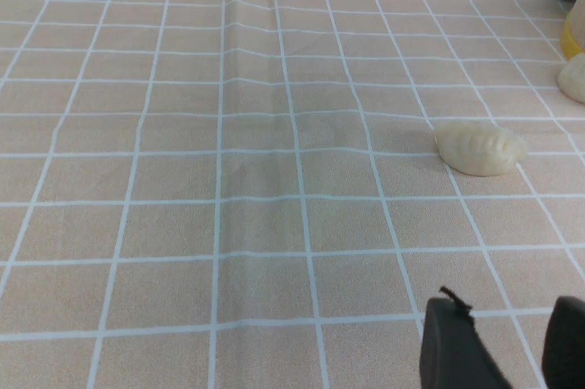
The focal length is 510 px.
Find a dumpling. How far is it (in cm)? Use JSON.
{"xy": [481, 149], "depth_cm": 33.3}
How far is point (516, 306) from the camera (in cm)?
25.3
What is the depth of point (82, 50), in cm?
37.9
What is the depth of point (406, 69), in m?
0.400
